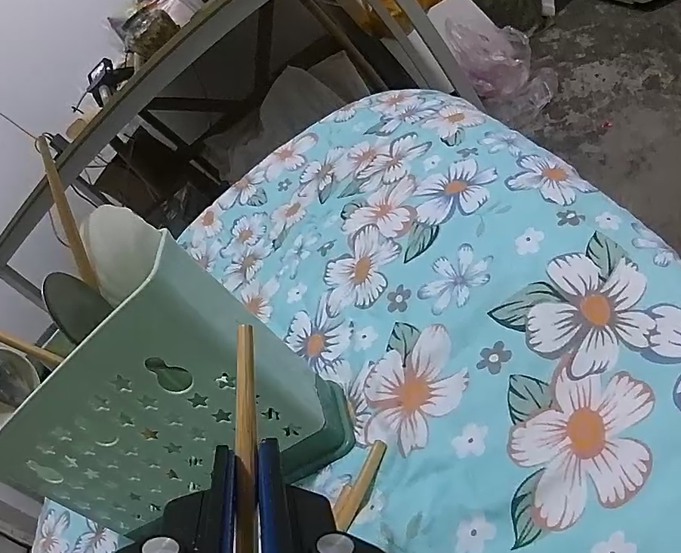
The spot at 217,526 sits 77 mm from the camera.
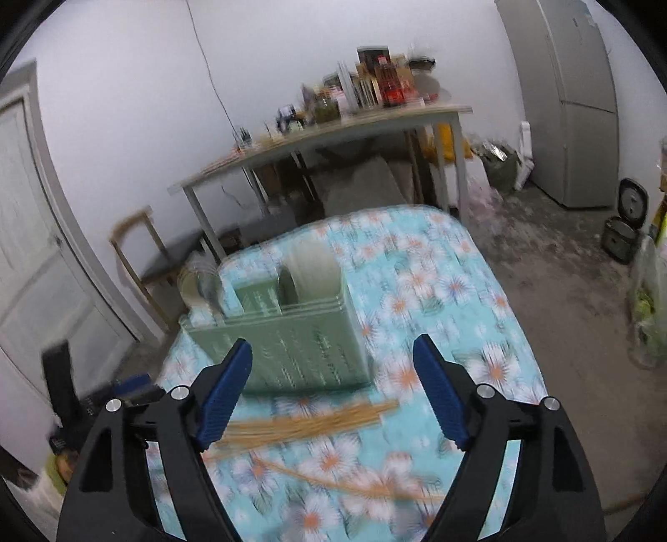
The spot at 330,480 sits 196 mm from the camera.
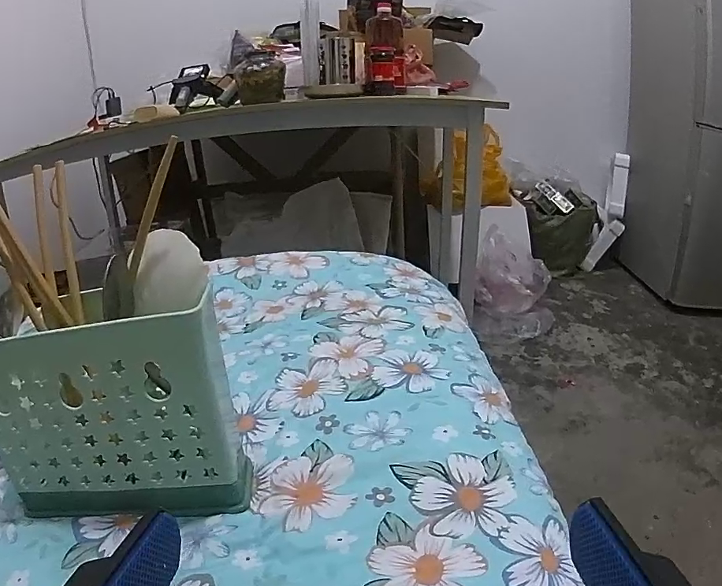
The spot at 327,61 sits 1173 mm from the camera.
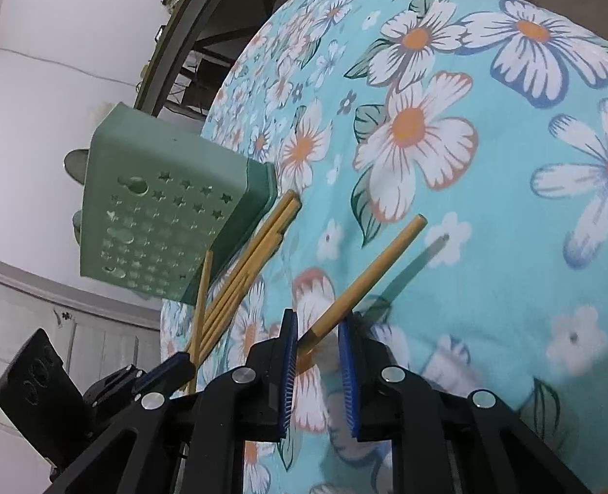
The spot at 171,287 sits 287 mm from the camera.
